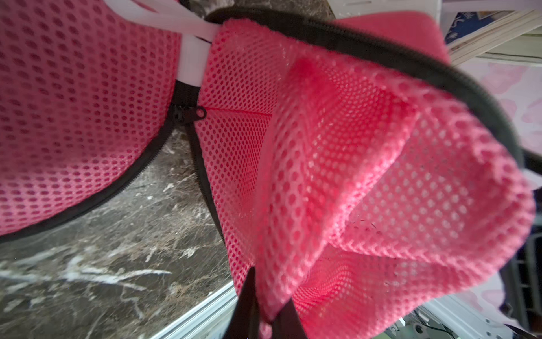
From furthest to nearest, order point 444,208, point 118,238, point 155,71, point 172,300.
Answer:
point 172,300, point 118,238, point 155,71, point 444,208

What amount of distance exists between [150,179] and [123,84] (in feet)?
0.195

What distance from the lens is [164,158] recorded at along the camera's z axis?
5.35 inches

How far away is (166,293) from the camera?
0.190 meters

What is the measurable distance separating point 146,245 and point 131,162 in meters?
0.069

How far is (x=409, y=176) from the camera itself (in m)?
0.067

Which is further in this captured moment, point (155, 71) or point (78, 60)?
point (155, 71)

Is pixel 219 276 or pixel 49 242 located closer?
pixel 49 242

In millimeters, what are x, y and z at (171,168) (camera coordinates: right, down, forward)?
(-70, -1, 142)

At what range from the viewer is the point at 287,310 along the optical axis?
0.064 meters

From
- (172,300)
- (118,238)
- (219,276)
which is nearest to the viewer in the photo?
(118,238)

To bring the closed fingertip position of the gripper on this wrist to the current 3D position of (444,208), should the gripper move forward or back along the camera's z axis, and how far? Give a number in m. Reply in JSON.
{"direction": "back", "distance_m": 0.031}

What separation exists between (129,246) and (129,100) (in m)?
0.101

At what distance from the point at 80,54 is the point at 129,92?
24 millimetres

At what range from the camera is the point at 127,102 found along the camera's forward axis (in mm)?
108

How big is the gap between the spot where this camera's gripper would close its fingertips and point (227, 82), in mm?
102

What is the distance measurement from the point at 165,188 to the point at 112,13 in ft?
0.327

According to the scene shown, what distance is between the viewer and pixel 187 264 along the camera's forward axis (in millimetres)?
195

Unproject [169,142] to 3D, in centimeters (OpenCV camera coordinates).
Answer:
(-6.7, -1.7, 13.4)

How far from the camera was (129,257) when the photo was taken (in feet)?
0.484

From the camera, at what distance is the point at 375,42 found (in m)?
0.058

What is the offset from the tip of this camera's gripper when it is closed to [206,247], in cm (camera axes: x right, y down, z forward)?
(-6.3, 2.8, 10.9)

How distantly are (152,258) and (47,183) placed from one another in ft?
0.304

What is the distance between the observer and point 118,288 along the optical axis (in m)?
0.152

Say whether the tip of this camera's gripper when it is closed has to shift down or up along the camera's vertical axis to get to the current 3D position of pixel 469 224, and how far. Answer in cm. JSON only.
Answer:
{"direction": "up", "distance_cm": 3.4}

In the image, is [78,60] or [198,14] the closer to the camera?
[78,60]

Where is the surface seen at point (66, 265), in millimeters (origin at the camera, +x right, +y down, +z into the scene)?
(-126, 57, 120)
